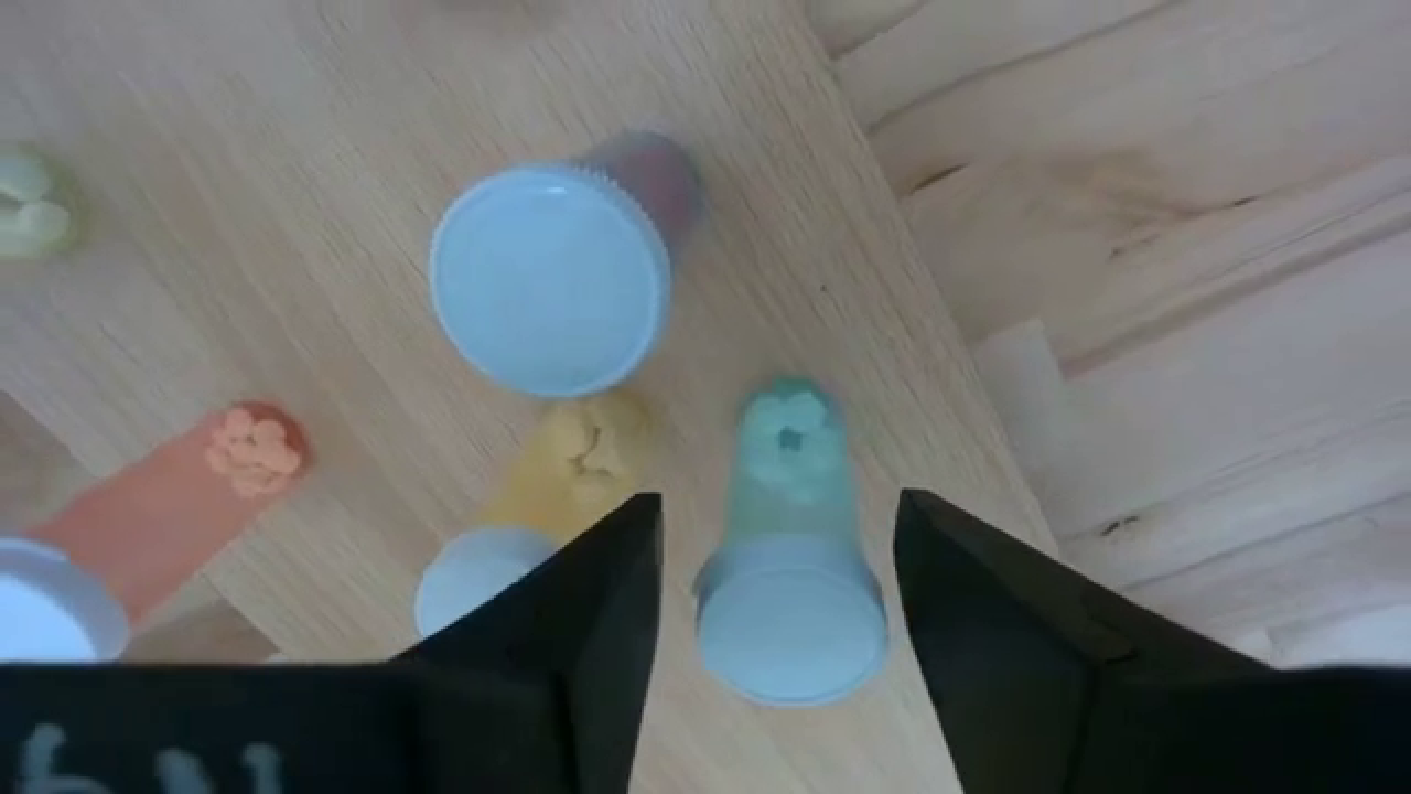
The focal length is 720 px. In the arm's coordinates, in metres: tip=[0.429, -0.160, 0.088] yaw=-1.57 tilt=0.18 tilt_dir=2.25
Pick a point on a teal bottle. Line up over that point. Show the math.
Teal bottle: pixel (788, 548)
Going straight down, the gripper lands at: (785, 519)
Error right in the image ≈ 0.001 m
Error up in the image ≈ 0.005 m (measured parallel to the ground, though from here the point appears below the landing spot)
Image right, in the arm's axes = (cos(yaw), sin(yaw)) = (cos(-1.57), sin(-1.57)) = (0.001, -1.000)
Image up, in the arm's axes = (-sin(yaw), cos(yaw)) = (1.000, 0.001)
Move = error right × image right + error up × image up = 0.001 × (0.001, -1.000) + 0.005 × (1.000, 0.001) = (0.005, -0.001) m
New position = tip + move = (0.429, -0.160) + (0.005, -0.001) = (0.434, -0.161) m
Length of the move = √(0.005² + (-0.001)²) = 0.005 m
Lined up before moving (within 0.02 m)? 0.005 < 0.02, so yes
